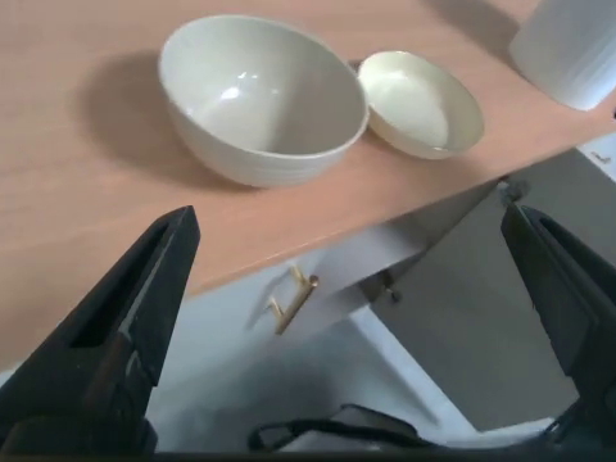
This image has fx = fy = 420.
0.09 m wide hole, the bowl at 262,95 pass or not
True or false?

False

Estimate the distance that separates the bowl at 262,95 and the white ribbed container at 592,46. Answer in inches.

16.5 in or so.

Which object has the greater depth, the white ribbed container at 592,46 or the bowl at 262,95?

Probably the white ribbed container.

